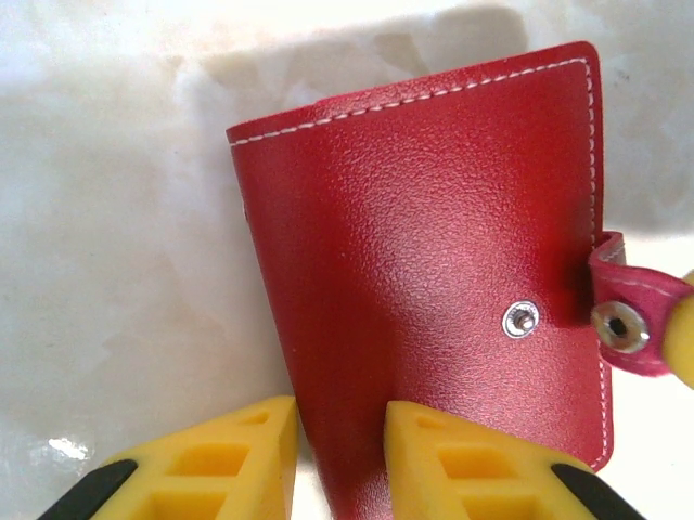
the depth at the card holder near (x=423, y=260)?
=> Looks like 3.2 inches.
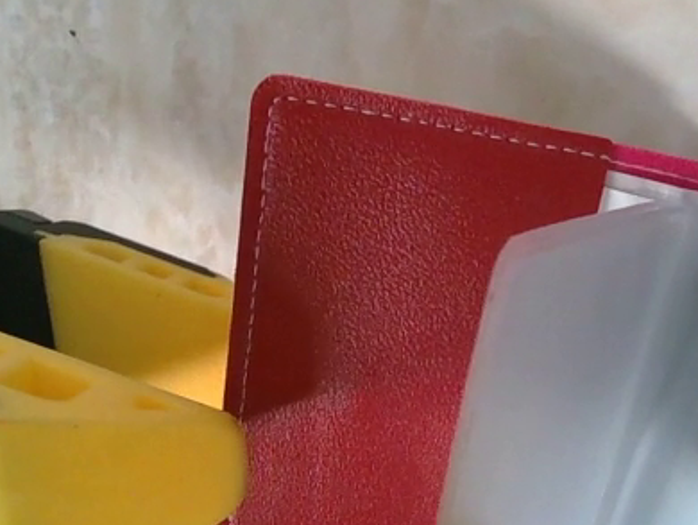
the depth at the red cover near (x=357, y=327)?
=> Looks like 4.7 inches.
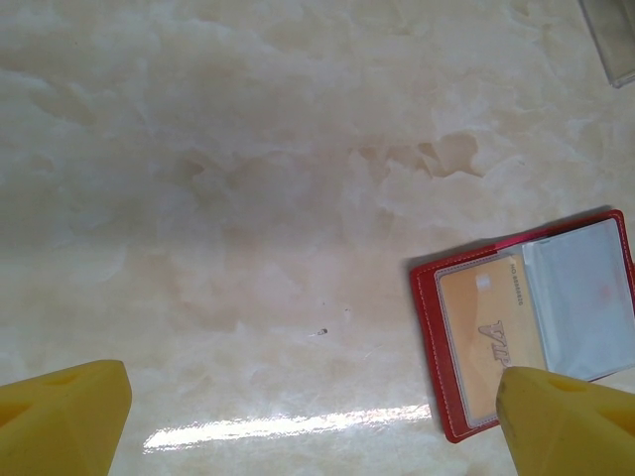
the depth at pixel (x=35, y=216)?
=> Looks like 7.1 inches.
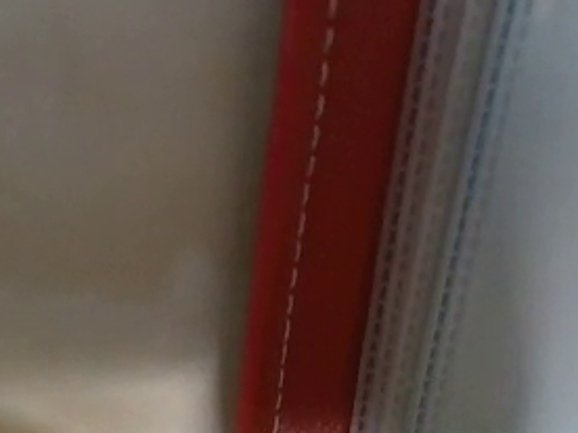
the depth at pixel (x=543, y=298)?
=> Looks like 3.4 inches.
